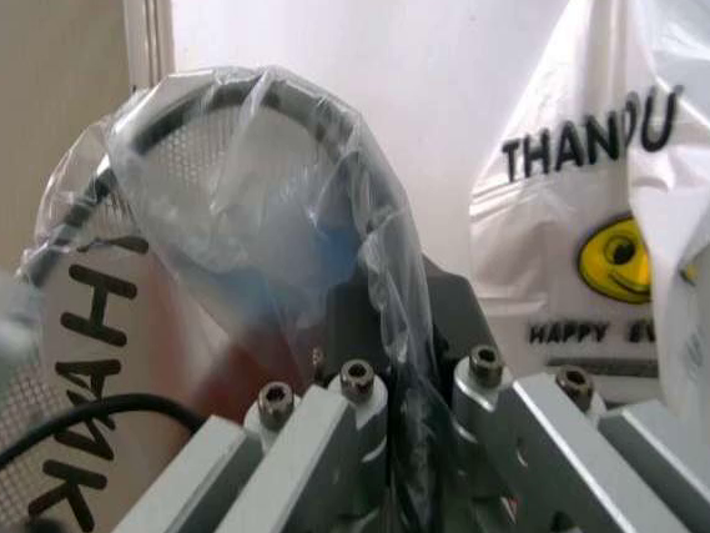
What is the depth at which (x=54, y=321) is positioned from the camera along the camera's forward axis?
0.593 feet

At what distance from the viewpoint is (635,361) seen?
37.8cm

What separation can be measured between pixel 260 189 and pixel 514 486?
0.11 metres

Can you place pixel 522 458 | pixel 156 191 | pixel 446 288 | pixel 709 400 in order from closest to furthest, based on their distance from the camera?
pixel 522 458, pixel 446 288, pixel 156 191, pixel 709 400

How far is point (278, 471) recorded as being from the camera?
6.7 cm

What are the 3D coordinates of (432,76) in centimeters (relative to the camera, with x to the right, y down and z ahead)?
(9.2, -16.9, 48.5)

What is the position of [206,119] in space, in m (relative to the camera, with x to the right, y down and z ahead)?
(-0.057, -0.042, 0.153)

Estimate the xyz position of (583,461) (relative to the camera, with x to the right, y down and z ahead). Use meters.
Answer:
(0.038, 0.024, 0.067)

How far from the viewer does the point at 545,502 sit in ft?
0.25

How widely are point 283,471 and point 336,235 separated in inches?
3.13

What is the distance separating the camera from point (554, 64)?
1.281 ft

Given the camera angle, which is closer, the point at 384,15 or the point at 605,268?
the point at 605,268

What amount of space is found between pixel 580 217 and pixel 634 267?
54mm

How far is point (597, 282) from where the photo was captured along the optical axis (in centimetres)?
37.9

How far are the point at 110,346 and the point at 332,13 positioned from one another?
1.620 feet

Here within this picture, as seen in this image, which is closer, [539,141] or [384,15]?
[539,141]

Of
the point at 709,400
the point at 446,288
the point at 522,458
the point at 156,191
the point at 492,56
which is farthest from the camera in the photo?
the point at 492,56

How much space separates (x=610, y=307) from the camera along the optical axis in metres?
0.38

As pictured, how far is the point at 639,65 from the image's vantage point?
1.016 feet

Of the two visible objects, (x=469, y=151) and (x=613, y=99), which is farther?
(x=469, y=151)

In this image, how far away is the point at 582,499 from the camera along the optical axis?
6.5 centimetres

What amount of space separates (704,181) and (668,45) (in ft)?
0.30

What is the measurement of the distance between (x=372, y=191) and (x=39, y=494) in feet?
0.61
